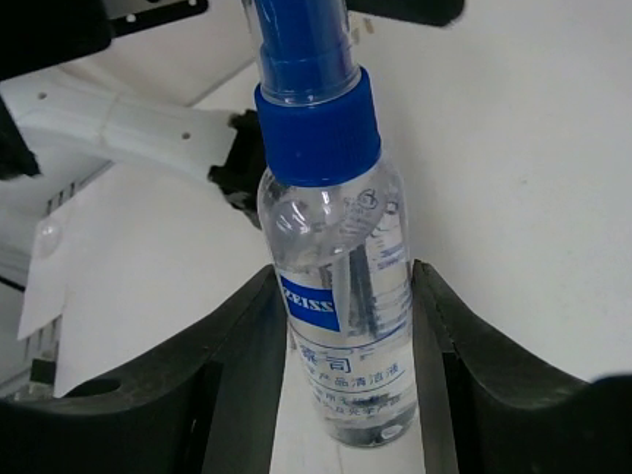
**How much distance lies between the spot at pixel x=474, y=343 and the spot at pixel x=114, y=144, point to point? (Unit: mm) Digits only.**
421

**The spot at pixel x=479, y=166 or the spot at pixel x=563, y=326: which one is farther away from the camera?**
spot at pixel x=479, y=166

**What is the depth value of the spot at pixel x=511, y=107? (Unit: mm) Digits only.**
478

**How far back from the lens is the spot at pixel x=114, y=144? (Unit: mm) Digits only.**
461

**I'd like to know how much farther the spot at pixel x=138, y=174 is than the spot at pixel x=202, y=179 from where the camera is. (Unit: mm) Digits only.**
381

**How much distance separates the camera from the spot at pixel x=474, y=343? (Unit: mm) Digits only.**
90

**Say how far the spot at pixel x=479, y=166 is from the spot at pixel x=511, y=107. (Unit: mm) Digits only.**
59

